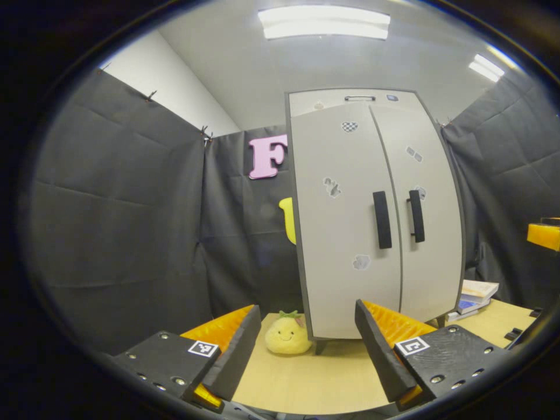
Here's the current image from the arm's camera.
Prompt: How much distance separates the camera from the yellow plush toy located at column 287, row 335? No need to be exact.
Response: About 602 millimeters.

Prompt: What distance separates the vertical dark handle located at column 381, row 220 from the camera? No need to be exact.
Response: About 449 millimeters.

Prompt: How far off is pixel column 266, row 307 from whoever took this picture? No need to be exact.
Response: About 1064 millimeters.

Prompt: how far is it the vertical dark handle located at column 381, row 220 to pixel column 443, row 220
No need to be exact.
Response: About 235 millimeters.

Prompt: Find the distance between pixel column 309, row 227 and the camera. No need to be exact.
Response: About 529 millimeters.

Prompt: Judging by depth only, is pixel column 276, row 254 nearer to the viewer than pixel column 443, row 220? True or false?
Response: False.

